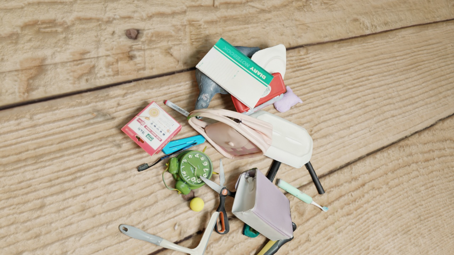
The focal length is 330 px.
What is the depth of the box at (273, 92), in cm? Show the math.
Opposite edges: (234, 107), (283, 81)
True size ≈ 18.1 cm
Apparent size = √((283 - 234)² + (107 - 81)²) = 55 px
Distance = focal length × true size / apparent size = 330 × 18.1 / 55 = 108.6 cm
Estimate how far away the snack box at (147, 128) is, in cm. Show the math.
Opposite edges: (167, 112), (137, 144)
True size ≈ 12.2 cm
Apparent size = √((167 - 137)² + (144 - 112)²) = 44 px
Distance = focal length × true size / apparent size = 330 × 12.2 / 44 = 91.5 cm
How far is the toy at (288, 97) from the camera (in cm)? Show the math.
Opposite edges: (277, 110), (295, 93)
True size ≈ 8.7 cm
Apparent size = √((295 - 277)² + (110 - 93)²) = 25 px
Distance = focal length × true size / apparent size = 330 × 8.7 / 25 = 114.8 cm
